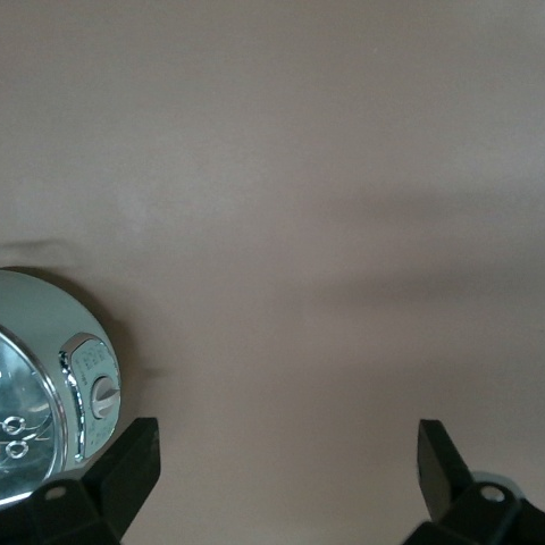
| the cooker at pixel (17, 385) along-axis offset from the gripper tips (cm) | 27.3 |
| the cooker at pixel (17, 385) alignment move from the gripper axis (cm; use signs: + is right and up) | [-29.3, -7.2] |
